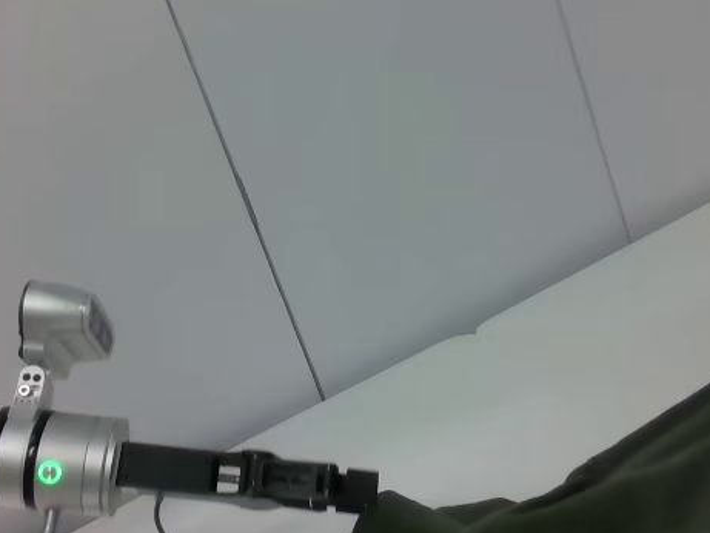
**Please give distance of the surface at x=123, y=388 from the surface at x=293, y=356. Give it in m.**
0.165

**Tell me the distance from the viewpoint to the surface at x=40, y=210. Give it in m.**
0.801

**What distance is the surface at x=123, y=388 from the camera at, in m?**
0.849

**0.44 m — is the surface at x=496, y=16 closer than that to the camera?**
no

